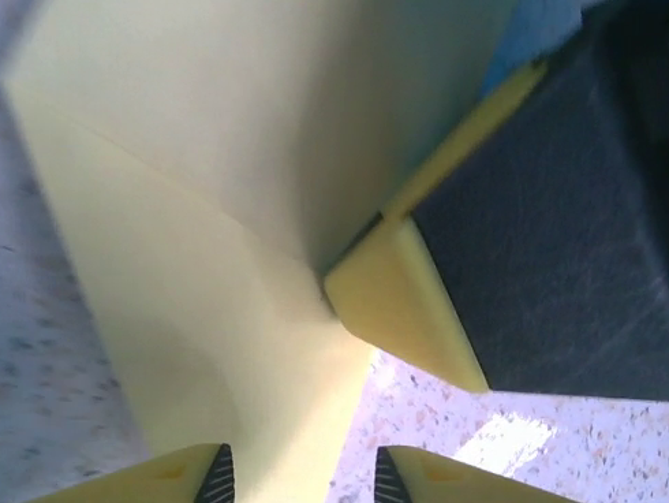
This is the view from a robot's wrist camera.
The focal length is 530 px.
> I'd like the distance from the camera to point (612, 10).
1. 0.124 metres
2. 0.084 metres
2. 0.084 metres
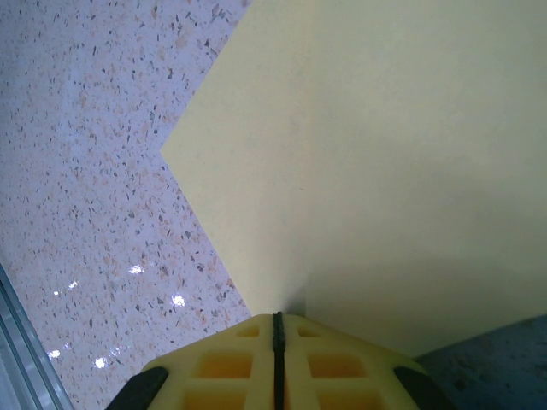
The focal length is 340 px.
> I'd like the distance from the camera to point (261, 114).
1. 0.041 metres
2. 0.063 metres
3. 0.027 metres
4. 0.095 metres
4. 0.095 metres
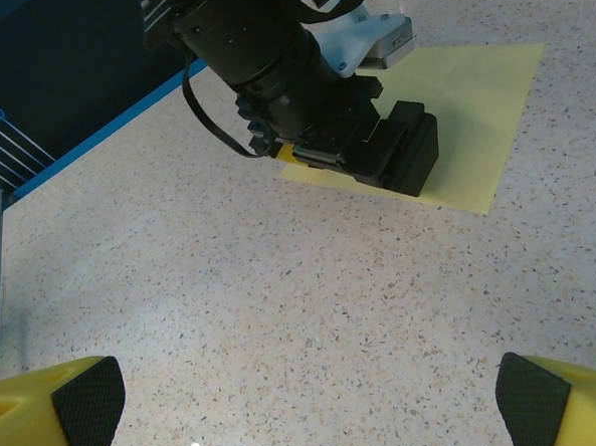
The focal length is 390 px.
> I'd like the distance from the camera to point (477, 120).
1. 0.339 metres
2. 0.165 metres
1. 0.339 metres
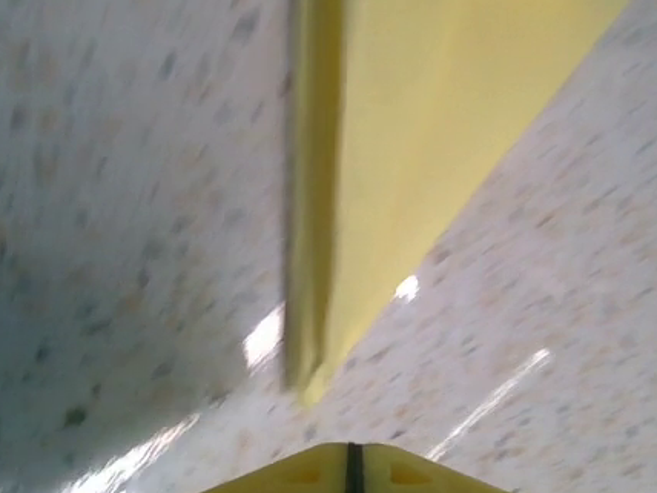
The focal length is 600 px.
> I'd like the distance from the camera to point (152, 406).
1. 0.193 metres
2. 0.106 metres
2. 0.106 metres
